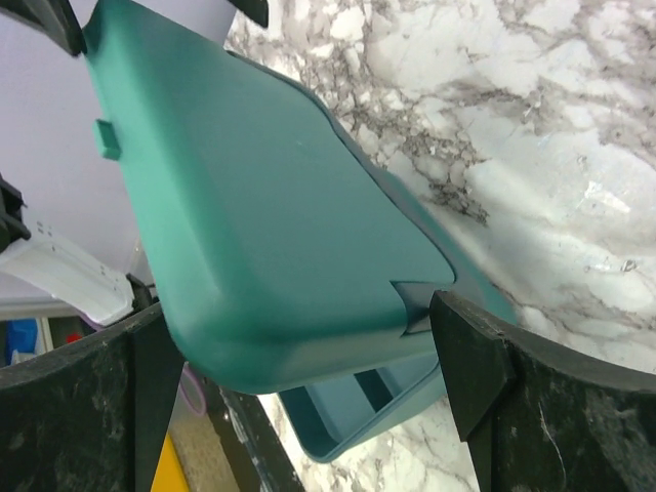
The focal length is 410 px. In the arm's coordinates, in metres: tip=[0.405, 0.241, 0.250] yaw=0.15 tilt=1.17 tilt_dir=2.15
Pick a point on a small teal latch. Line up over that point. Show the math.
Small teal latch: pixel (104, 130)
Where the gripper would land: (525, 294)
Offset right in the image ≈ -0.043 m
Offset up in the image ≈ 0.059 m
Image right, in the arm's axes = (cos(yaw), sin(yaw)) = (cos(0.15), sin(0.15)) = (0.989, 0.149)
Image up, in the arm's axes = (-sin(yaw), cos(yaw)) = (-0.149, 0.989)
Move = offset right · image right + offset up · image up = -0.043 · (0.989, 0.149) + 0.059 · (-0.149, 0.989) = (-0.051, 0.052) m
Target = tip + move = (0.405, 0.241) + (-0.051, 0.052) = (0.354, 0.293) m
Length of the move = √((-0.051)² + 0.052²) = 0.073 m
Lined up already (within 0.02 m)? 0.073 ≥ 0.02, so no
